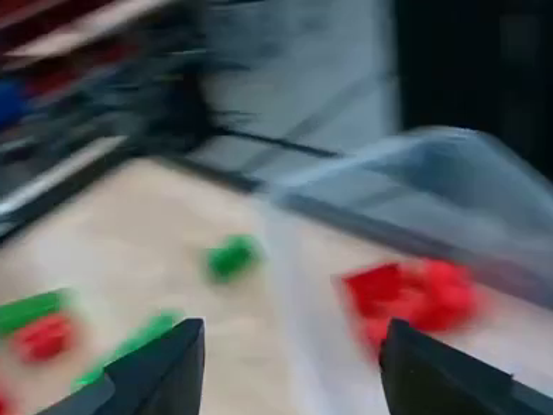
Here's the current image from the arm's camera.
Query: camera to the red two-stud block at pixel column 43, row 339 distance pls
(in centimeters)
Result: 52.7 centimeters
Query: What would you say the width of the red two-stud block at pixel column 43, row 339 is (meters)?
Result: 0.045 meters
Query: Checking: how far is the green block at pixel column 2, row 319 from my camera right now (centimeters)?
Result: 58.2 centimeters
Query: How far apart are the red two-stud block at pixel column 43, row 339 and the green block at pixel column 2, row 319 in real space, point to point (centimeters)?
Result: 9.7 centimeters
